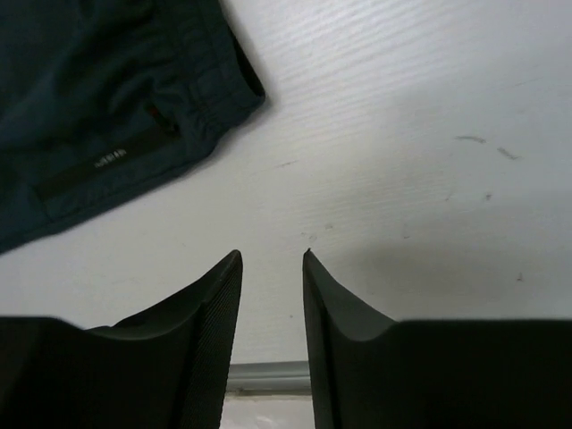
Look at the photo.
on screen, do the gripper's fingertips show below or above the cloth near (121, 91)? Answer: The gripper's fingertips appear below the cloth near (121, 91) in the shot.
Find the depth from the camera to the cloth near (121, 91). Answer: 9.3 inches.
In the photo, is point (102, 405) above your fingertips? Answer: No.
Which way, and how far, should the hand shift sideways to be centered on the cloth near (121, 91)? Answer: That's 4.2 inches to the left.
